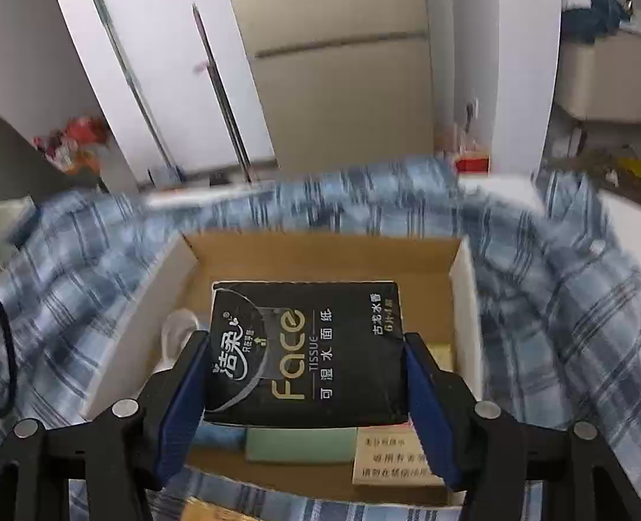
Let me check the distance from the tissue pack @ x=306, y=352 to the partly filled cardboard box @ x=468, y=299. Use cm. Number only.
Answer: 15.0
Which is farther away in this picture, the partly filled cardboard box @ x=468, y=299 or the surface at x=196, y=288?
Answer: surface at x=196, y=288
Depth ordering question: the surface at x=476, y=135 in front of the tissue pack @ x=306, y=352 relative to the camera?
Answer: Nope.
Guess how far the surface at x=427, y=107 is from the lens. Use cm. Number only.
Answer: 99.7
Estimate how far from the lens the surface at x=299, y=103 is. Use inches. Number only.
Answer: 39.5
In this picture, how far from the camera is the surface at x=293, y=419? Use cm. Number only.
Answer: 9.9
